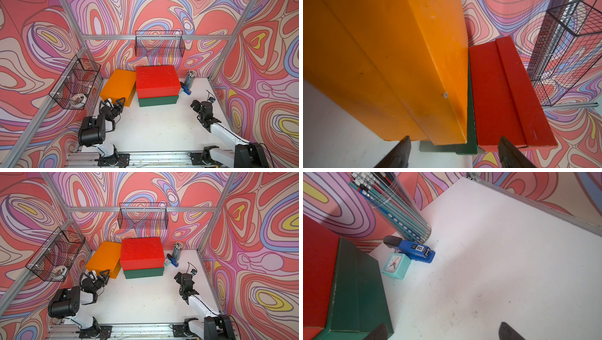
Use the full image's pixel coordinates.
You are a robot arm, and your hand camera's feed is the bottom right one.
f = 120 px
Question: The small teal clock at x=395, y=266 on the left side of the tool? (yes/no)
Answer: Yes.

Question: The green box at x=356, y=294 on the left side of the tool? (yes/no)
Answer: Yes.

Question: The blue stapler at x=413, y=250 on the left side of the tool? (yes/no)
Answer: Yes.

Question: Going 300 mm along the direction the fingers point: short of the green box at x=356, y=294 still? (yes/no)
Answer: No.

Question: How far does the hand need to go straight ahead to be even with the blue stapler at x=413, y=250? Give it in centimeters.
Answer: 20.3 cm forward.

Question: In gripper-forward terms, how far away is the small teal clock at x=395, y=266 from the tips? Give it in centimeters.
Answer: 20.1 cm from the fingertips.

